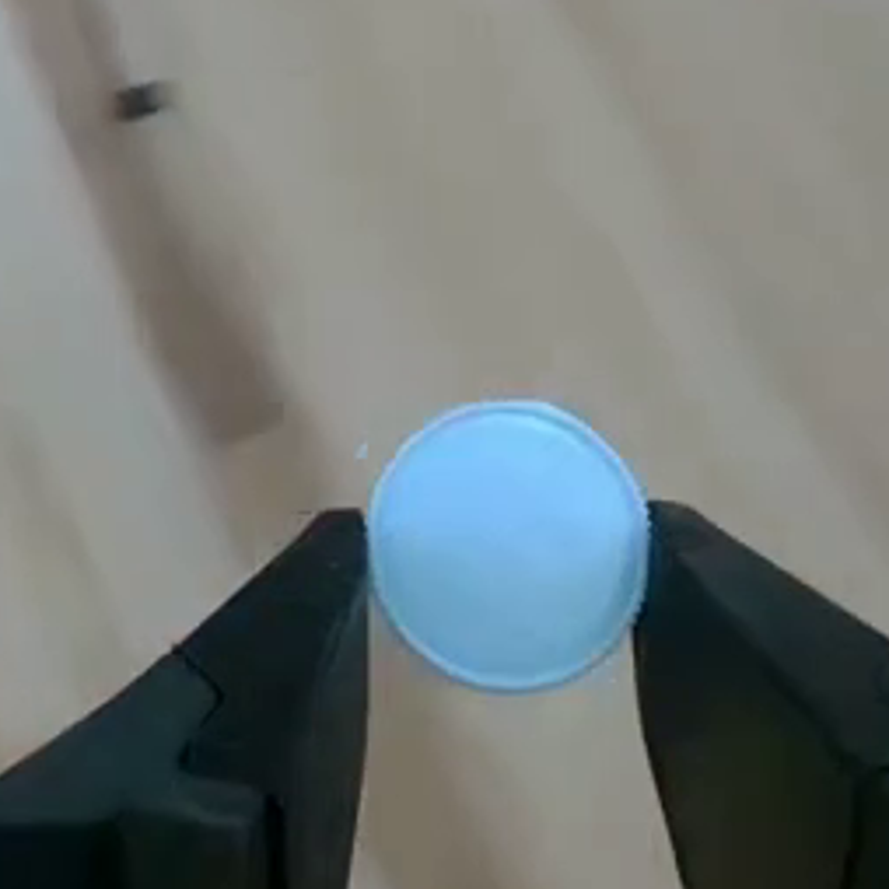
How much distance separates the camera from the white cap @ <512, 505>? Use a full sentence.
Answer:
The white cap @ <512, 505> appears at a camera distance of 10.1 cm.
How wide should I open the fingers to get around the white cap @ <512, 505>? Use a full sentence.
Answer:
Edge to edge, the white cap @ <512, 505> spans 2.4 cm.
